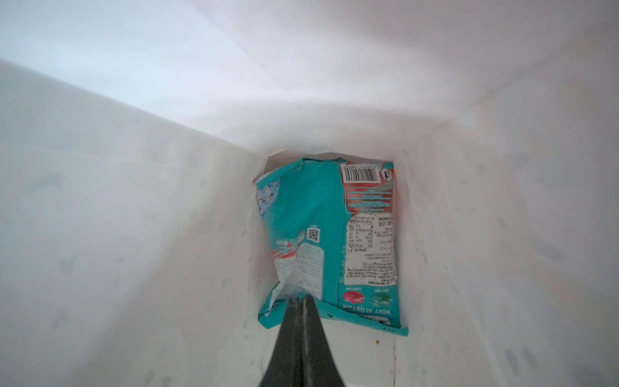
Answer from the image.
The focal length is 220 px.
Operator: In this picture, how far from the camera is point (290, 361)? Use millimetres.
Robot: Estimated at 60 mm.
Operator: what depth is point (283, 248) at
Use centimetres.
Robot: That's 18.3 cm.
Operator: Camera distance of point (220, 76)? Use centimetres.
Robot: 6.1 cm or so.
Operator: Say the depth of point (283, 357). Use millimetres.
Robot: Depth: 62 mm.
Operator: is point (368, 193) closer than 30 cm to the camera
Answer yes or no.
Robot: yes
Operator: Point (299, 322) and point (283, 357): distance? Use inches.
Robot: It comes to 0.6 in.
